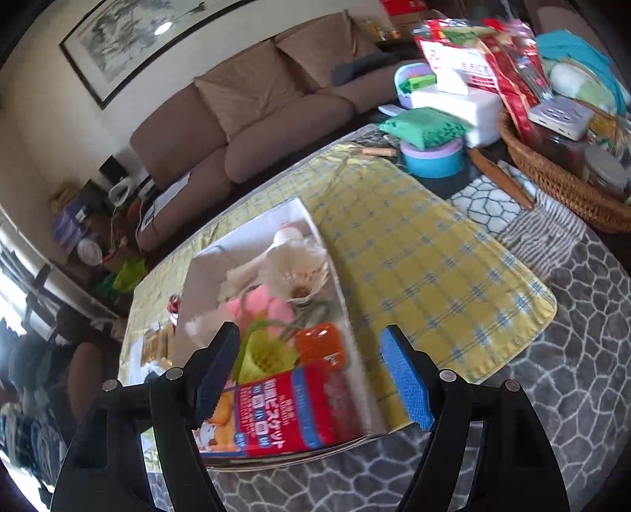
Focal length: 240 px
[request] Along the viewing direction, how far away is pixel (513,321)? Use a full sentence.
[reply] The camera sees pixel (513,321) at a depth of 16.4 cm.
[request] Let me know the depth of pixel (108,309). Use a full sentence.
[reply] The distance from the camera to pixel (108,309) is 102.4 cm.
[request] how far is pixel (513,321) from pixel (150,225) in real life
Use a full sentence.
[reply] The distance of pixel (150,225) from pixel (513,321) is about 130.0 cm.
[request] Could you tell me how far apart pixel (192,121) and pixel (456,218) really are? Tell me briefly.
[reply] Straight-line distance, pixel (192,121) to pixel (456,218): 155.8 cm.
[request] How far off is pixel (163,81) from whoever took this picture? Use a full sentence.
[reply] The depth of pixel (163,81) is 107.3 cm.
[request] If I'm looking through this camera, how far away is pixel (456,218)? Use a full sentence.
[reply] Pixel (456,218) appears at a camera distance of 26.4 cm.
